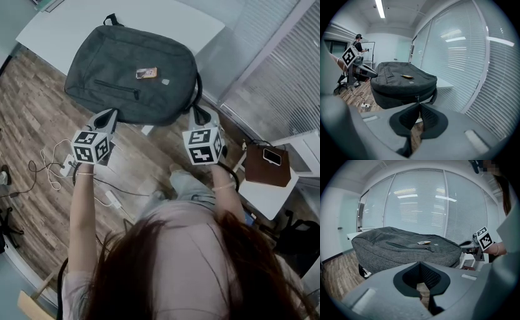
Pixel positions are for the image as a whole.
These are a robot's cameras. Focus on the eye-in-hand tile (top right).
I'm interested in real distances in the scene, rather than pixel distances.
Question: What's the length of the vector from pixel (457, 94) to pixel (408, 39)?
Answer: 345.2 centimetres

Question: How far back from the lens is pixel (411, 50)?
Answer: Estimated at 262.6 centimetres.

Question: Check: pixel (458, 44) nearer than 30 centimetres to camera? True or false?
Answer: False.

